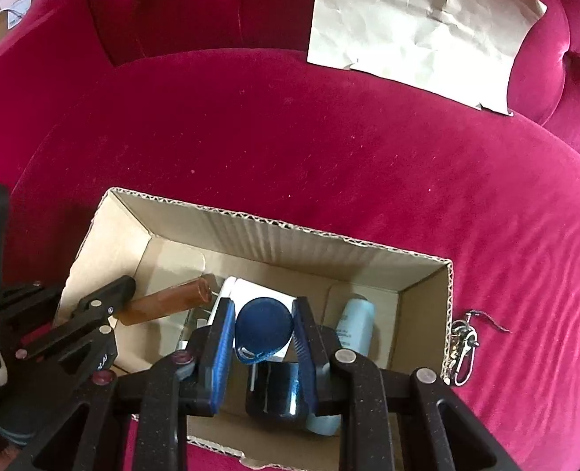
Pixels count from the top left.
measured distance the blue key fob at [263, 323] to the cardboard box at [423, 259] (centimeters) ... 9
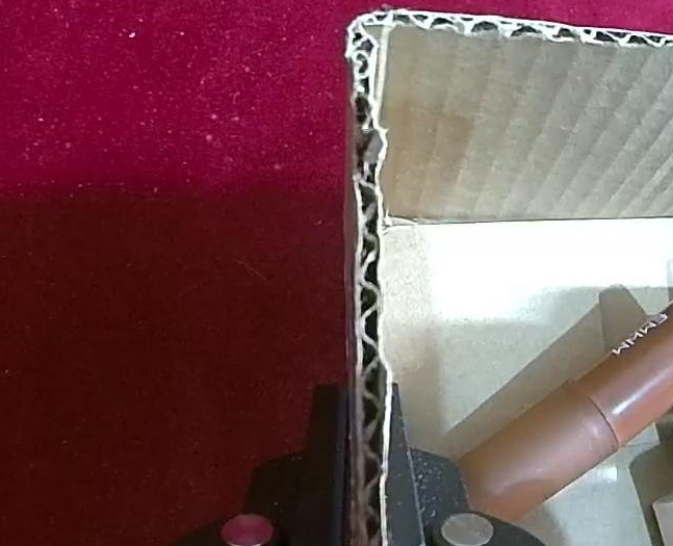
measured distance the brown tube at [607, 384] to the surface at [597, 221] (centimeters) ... 5
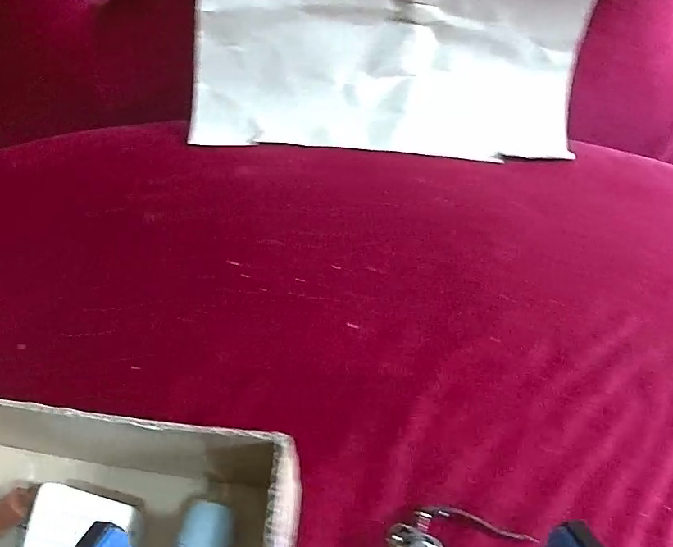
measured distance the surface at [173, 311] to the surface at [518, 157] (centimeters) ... 29
